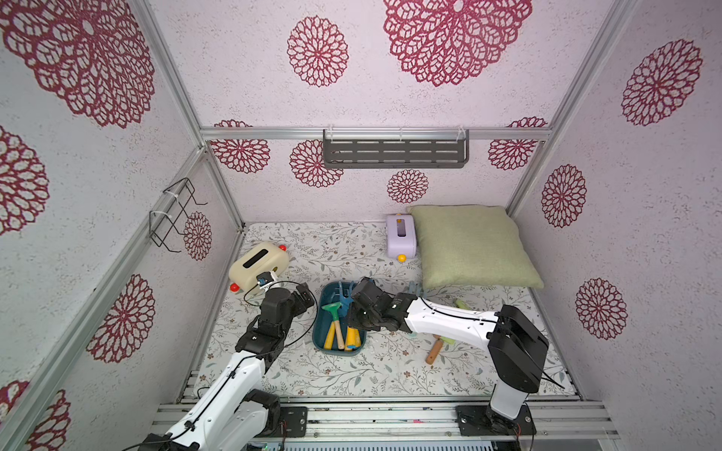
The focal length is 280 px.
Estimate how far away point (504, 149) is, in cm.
103.0
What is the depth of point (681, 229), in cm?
59.3
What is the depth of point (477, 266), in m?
0.95
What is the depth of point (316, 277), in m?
1.06
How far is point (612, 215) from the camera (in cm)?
75.5
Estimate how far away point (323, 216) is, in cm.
126.3
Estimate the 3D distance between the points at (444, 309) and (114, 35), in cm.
95.5
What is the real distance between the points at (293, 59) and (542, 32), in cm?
68.5
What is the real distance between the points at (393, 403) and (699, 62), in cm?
102.2
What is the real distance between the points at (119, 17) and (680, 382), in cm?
149.4
